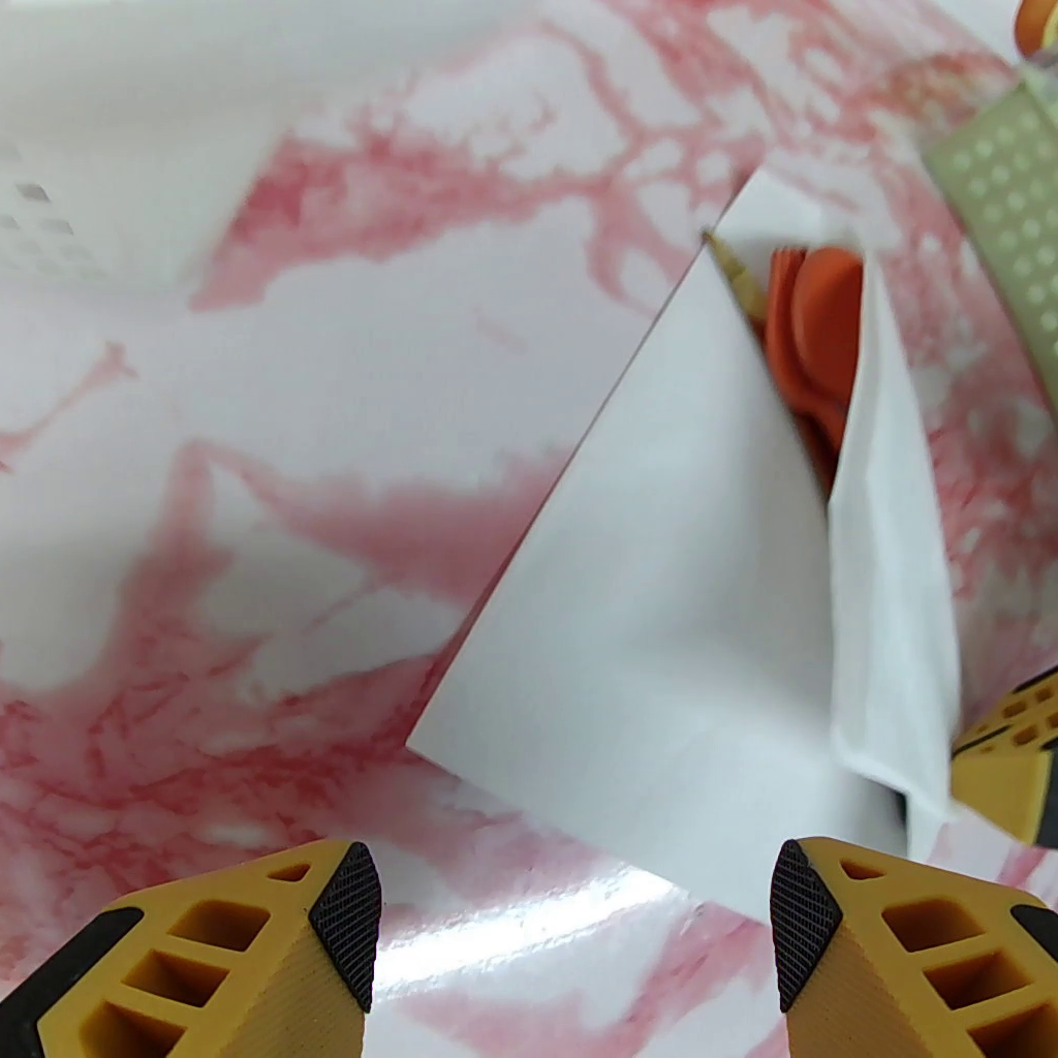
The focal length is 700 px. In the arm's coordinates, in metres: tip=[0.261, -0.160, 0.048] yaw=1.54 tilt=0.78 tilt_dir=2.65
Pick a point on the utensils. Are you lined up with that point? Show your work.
Utensils: at (816, 319)
Spot straight below the gripper: (444, 800)
Error right in the picture ≈ 0.099 m
Error up in the picture ≈ 0.123 m
Picture right, in the arm's axes = (cos(yaw), sin(yaw)) = (cos(1.54), sin(1.54)) = (0.031, 1.000)
Picture up, in the arm's axes = (-sin(yaw), cos(yaw)) = (-1.000, 0.031)
Move = error right * picture right + error up * picture up = 0.099 * (0.031, 1.000) + 0.123 * (-1.000, 0.031) = (-0.120, 0.103) m
New position = tip + move = (0.261, -0.160) + (-0.120, 0.103) = (0.141, -0.057) m
Length of the move = sqrt((-0.120)^2 + 0.103^2) = 0.158 m
Lined up (within 0.02 m)? 0.158 >= 0.02, so no
